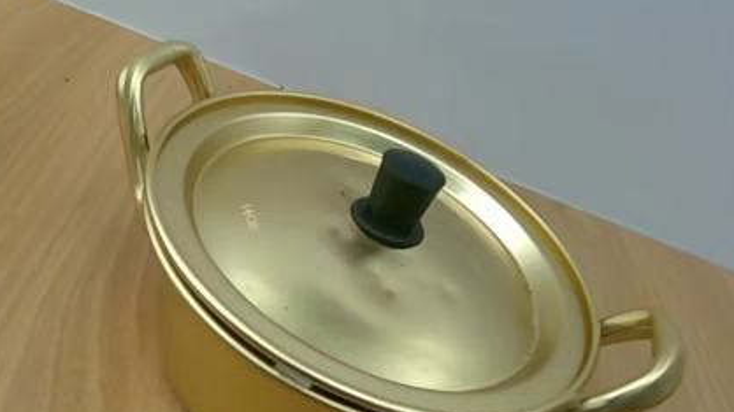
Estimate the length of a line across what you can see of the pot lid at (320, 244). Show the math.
Real size ≈ 15.9 cm
Edge pixels: (146, 185), (598, 339)
Apparent size = √((598 - 146)² + (339 - 185)²) = 478 px
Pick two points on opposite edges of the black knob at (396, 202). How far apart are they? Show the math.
Real size ≈ 3.1 cm
Edge pixels: (377, 241), (420, 156)
Apparent size = √((420 - 377)² + (241 - 156)²) = 95 px
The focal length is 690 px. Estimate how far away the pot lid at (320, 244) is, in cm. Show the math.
Distance from the camera = focal length · real size / apparent size = 690 · 15.9 / 478 = 23.0 cm
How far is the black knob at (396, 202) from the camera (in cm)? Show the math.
Distance from the camera = focal length · real size / apparent size = 690 · 3.1 / 95 = 22.5 cm
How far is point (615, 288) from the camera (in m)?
0.419
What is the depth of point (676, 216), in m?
0.477
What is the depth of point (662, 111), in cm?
43.2
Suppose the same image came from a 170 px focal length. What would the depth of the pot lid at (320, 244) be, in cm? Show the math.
Distance from the camera = focal length · real size / apparent size = 170 · 15.9 / 478 = 5.7 cm
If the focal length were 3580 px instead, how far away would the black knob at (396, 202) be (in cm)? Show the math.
Distance from the camera = focal length · real size / apparent size = 3580 · 3.1 / 95 = 116.8 cm
